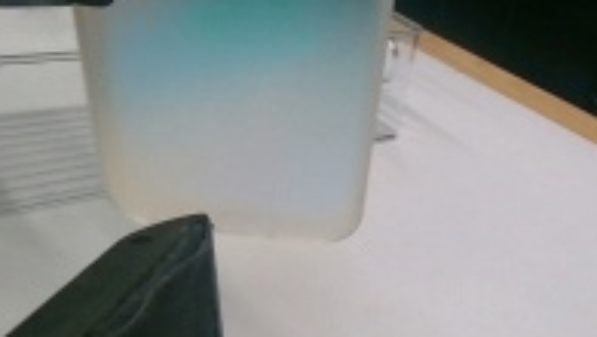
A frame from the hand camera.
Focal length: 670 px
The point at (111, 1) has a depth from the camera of 153 millimetres.
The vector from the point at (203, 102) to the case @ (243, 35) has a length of 21 millimetres.
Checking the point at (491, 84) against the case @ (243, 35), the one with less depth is the case @ (243, 35).
